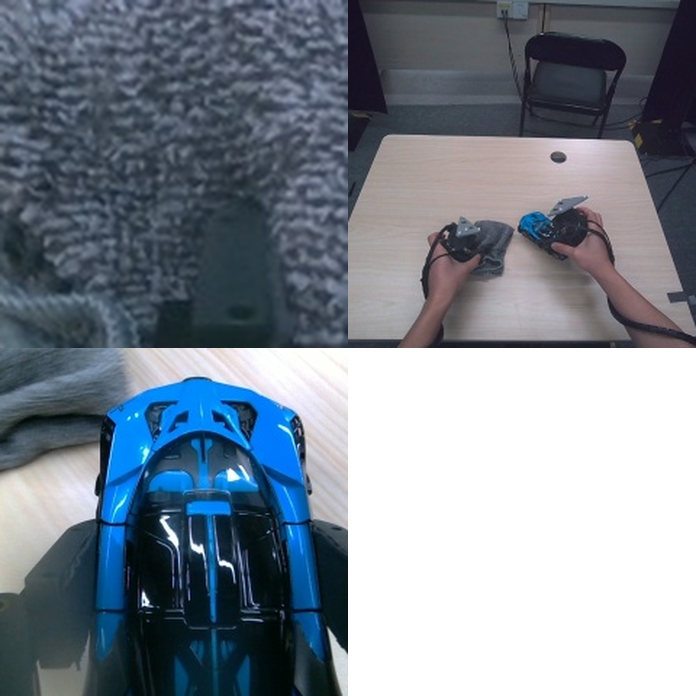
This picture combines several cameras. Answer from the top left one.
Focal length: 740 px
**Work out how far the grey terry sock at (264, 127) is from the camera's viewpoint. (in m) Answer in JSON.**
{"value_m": 0.092}

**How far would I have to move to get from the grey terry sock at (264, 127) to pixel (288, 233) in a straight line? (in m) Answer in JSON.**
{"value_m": 0.015}

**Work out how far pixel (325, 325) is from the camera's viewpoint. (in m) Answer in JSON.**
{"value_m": 0.078}

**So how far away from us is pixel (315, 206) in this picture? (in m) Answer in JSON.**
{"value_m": 0.085}

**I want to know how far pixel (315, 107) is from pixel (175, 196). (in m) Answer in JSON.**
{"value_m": 0.021}

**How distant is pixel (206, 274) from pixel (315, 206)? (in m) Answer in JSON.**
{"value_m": 0.016}

